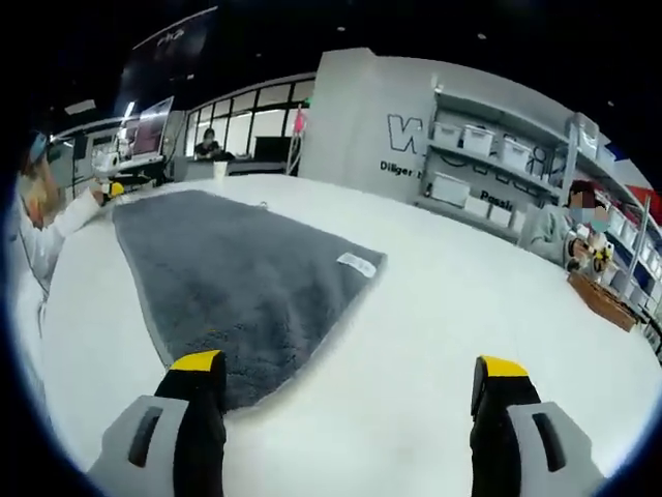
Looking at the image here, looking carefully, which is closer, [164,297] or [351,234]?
[164,297]

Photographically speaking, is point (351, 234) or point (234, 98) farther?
point (234, 98)

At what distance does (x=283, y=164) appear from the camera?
287.9cm

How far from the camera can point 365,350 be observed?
0.178m

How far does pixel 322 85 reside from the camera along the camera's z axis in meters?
2.341

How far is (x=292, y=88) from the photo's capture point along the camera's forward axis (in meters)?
3.188

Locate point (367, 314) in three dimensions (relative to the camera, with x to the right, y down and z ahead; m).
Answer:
(0.026, 0.059, 0.225)

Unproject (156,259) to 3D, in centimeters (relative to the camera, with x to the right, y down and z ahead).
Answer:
(-25.6, 0.1, 22.0)

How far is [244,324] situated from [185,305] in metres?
0.067

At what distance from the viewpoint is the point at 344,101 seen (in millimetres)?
2363

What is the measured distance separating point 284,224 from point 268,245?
11.0 cm

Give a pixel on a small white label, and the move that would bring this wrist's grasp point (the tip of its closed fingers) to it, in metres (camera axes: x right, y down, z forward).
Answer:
(357,262), offset (0.009, -0.050, 0.184)

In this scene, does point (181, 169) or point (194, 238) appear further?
point (181, 169)

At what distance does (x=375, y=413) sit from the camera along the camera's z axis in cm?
12.3

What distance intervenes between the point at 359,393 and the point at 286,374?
0.055m

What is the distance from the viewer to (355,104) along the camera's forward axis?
2.335 m

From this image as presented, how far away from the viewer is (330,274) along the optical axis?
26.8 centimetres

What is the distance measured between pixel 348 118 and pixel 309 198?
7.852 ft
